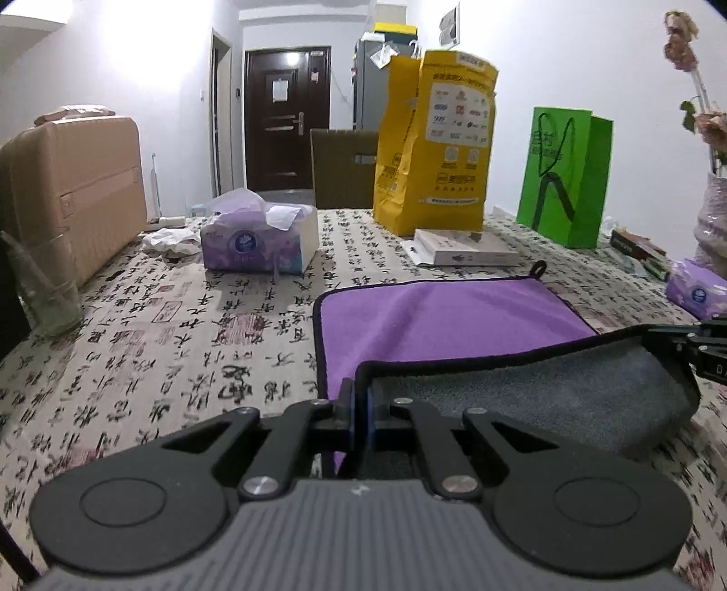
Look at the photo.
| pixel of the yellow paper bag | 436,155 |
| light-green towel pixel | no light-green towel in view |
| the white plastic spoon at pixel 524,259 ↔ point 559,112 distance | no white plastic spoon visible |
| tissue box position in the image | 259,241 |
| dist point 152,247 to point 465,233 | 48cm |
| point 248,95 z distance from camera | 371cm |
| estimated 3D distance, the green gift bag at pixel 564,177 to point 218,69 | 399cm |
